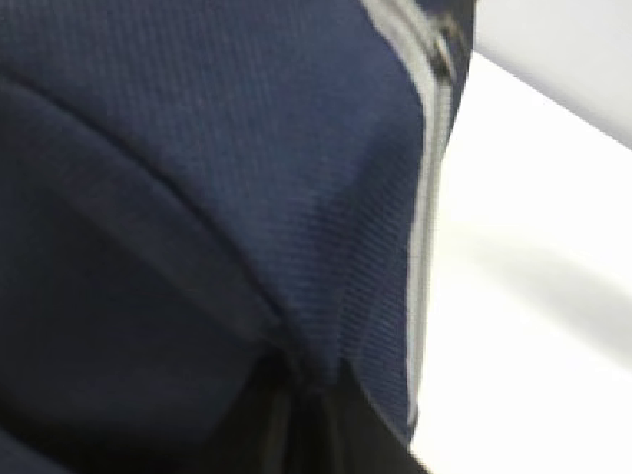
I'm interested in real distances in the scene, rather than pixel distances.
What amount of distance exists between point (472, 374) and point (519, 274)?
0.096 meters

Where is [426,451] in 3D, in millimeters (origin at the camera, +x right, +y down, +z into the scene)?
(50, 98, 322)

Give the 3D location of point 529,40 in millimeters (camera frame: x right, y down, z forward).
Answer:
(183, -169, 618)

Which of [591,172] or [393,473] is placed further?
[591,172]

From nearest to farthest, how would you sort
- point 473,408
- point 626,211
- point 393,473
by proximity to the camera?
point 393,473 < point 473,408 < point 626,211

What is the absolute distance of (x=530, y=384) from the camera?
377mm

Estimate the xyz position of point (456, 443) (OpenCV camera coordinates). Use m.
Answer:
(0.065, 0.096, 0.332)

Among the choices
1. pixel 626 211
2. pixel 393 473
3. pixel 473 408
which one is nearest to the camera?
pixel 393 473

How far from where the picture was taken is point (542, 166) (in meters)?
0.536

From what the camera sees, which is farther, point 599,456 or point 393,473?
point 599,456

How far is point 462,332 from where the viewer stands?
0.383 meters

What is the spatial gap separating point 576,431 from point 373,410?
306 millimetres

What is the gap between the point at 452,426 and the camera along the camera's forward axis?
33.8 centimetres

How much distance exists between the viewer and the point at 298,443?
10.6 cm

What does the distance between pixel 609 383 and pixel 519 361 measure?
0.191 ft

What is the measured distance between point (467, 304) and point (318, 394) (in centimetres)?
31.1

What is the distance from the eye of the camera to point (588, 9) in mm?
589

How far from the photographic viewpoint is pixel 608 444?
0.369m

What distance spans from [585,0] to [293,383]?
0.571 meters

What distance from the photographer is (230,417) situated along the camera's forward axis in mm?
94

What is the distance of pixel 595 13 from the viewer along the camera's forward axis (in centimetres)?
59.0

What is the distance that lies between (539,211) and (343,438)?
1.417 ft
